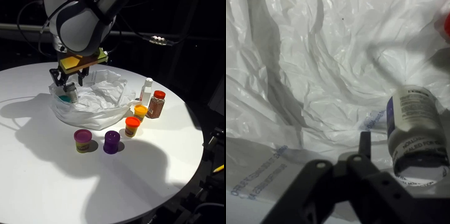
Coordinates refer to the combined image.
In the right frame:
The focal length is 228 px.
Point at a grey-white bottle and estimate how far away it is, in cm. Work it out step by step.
Location: (416, 124)
Opposite edges: (387, 139), (443, 131)
Size in pixels = √((443 - 387)² + (139 - 131)²) = 57 px
True size ≈ 4.4 cm
Distance = focal length · true size / size in pixels = 228 · 4.4 / 57 = 17.6 cm
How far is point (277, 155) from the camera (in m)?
0.233
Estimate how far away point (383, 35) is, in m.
0.199
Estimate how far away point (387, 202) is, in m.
0.083
